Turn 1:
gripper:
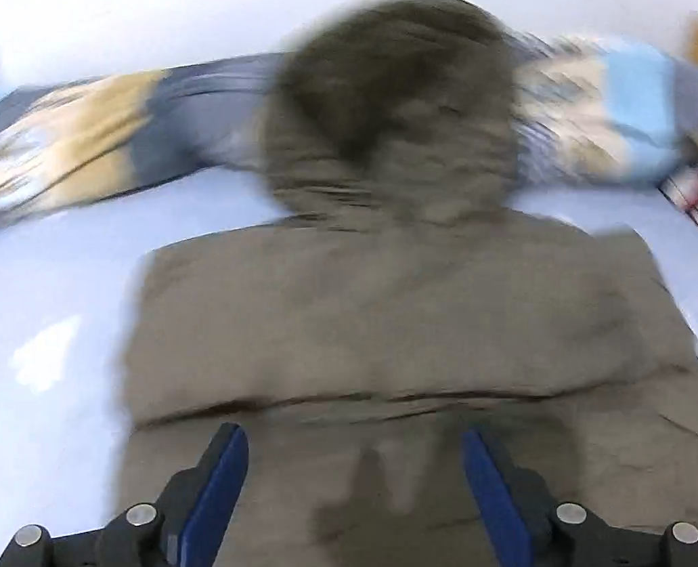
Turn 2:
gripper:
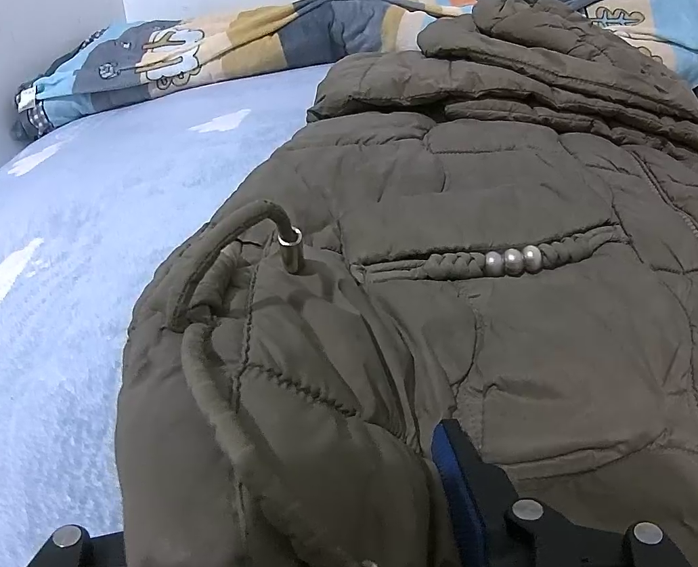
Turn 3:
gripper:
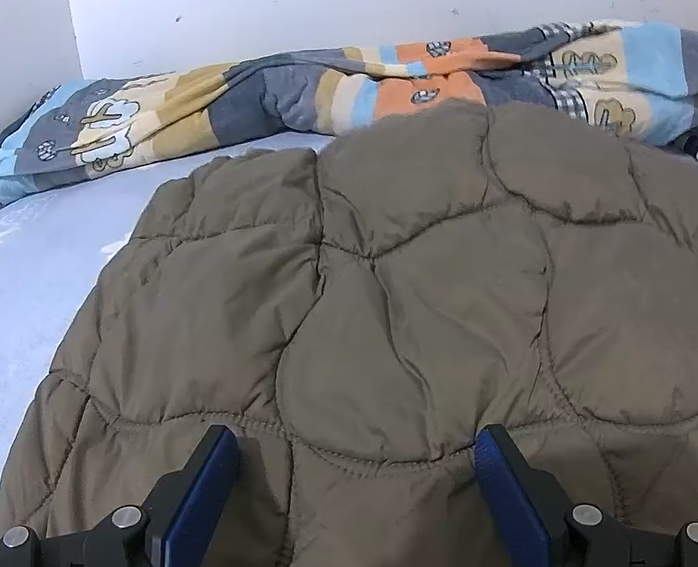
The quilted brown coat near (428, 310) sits 14 centimeters from the camera.
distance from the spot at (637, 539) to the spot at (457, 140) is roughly 18 centimeters
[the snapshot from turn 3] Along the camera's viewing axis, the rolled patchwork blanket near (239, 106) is 61 centimeters out.
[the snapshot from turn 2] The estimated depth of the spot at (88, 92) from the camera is 63 centimeters.
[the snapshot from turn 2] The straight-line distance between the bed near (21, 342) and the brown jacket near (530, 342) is 27 centimeters.
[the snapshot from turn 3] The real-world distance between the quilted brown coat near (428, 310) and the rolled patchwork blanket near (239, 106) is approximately 59 centimeters.
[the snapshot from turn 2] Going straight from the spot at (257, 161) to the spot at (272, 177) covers 12 centimeters.
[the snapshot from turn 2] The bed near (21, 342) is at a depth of 19 centimeters.
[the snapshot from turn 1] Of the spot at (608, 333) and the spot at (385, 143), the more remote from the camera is the spot at (385, 143).
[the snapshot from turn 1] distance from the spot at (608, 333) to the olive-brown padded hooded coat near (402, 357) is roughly 19 centimeters
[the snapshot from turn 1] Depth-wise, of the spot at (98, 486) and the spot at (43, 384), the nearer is the spot at (98, 486).
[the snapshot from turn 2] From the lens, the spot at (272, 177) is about 21 centimeters away.
